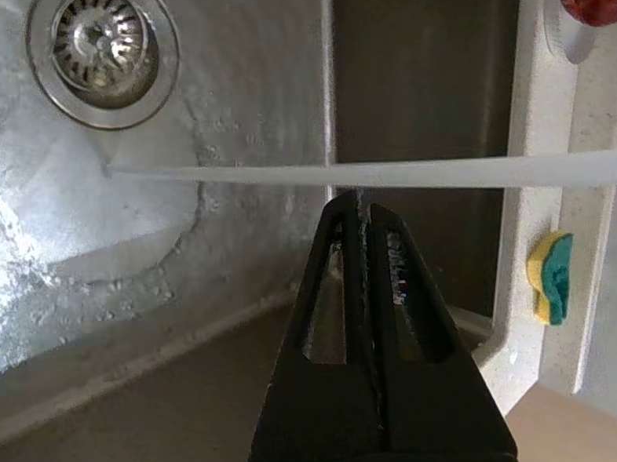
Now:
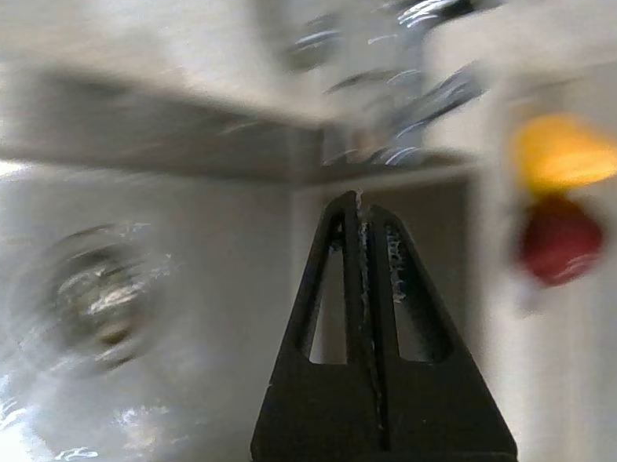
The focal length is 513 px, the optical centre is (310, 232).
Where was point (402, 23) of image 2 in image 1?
out of view
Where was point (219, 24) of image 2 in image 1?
out of view
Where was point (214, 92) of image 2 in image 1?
out of view
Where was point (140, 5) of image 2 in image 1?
out of view
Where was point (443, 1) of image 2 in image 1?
out of view
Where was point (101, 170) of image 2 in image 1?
out of view
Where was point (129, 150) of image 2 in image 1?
out of view
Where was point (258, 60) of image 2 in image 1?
out of view
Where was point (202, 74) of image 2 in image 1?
out of view
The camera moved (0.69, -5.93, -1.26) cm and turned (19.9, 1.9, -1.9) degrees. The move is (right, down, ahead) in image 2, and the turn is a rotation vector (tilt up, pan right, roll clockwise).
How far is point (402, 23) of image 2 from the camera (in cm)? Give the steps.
Match in image 1: out of view, so can't triangulate
Depth ≈ 24.1 cm
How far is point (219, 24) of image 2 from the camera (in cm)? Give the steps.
Match in image 1: out of view, so can't triangulate
Depth ≈ 26.3 cm
